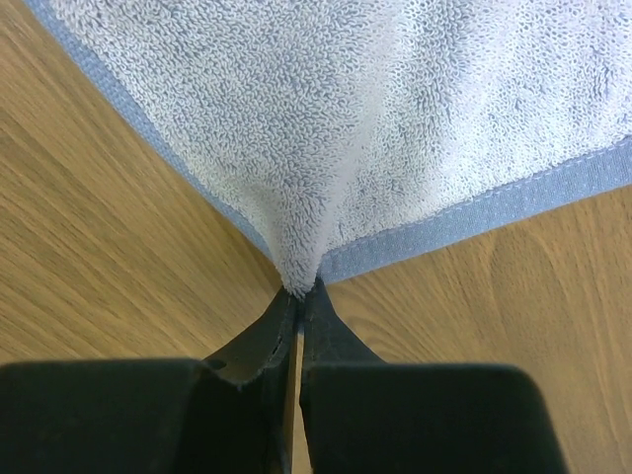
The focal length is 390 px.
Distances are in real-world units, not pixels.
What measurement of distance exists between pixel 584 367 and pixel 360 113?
18.1 centimetres

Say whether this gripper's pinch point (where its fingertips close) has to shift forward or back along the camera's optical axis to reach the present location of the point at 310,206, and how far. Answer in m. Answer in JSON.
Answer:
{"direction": "back", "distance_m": 0.020}

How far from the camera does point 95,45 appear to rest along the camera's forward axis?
0.099 m

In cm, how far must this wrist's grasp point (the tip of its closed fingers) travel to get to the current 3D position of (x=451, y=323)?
6.9

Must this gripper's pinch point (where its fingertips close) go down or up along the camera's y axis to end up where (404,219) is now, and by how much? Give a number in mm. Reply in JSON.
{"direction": "up", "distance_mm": 26}

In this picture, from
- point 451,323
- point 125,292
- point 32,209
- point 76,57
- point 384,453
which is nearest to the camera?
point 384,453

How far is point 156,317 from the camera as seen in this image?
15.1 cm

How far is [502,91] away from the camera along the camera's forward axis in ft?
0.379

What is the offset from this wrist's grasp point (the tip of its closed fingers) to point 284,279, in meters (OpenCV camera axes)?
(-0.007, -0.005, -0.007)

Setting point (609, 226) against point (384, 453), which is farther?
point (609, 226)

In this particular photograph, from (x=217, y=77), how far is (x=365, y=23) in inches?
1.65

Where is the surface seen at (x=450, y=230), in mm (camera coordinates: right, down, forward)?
(49, -3, 143)

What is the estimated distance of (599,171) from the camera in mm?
135

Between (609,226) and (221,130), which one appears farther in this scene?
(609,226)

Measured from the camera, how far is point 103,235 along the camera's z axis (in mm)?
130

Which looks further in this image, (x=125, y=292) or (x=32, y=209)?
(x=125, y=292)

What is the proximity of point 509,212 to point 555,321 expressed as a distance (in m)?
0.070

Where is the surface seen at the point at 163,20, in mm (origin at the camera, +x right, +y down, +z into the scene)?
(-39, -55, 97)

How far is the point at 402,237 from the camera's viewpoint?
14.3 cm

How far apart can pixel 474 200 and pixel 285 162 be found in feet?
0.224

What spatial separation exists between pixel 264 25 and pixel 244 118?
0.082ft

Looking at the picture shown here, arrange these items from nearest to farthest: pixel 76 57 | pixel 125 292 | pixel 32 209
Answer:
1. pixel 76 57
2. pixel 32 209
3. pixel 125 292

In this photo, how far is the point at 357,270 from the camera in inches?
5.83

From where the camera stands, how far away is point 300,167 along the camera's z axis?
0.397 feet

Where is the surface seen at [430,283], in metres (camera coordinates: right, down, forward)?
(0.045, 0.018, 0.156)

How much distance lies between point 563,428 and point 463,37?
23.2 centimetres

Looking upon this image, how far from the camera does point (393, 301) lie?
0.521 feet
